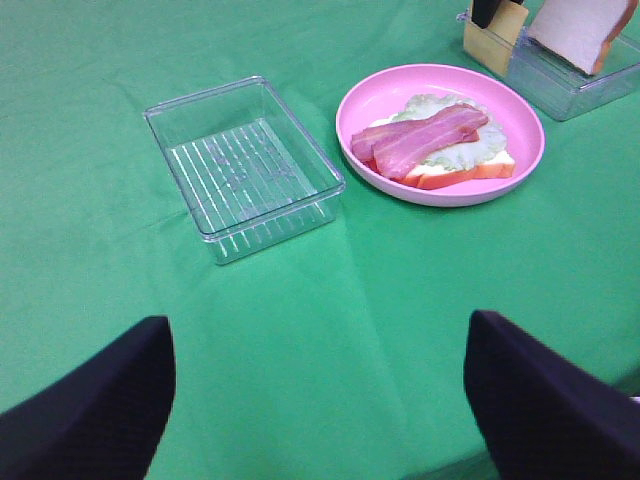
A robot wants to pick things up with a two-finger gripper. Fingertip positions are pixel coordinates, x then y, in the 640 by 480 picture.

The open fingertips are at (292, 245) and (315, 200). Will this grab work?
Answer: No

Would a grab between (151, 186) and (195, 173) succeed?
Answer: Yes

